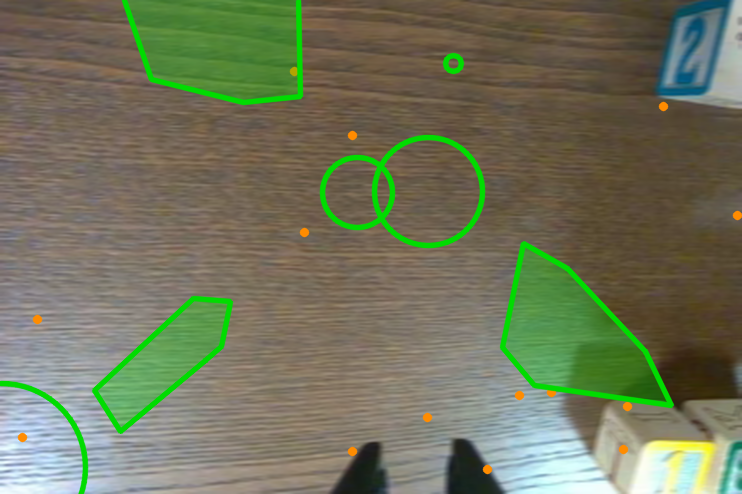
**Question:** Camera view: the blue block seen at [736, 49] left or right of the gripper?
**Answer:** Right

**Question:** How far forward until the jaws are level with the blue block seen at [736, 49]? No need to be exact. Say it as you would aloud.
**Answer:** Ten centimetres

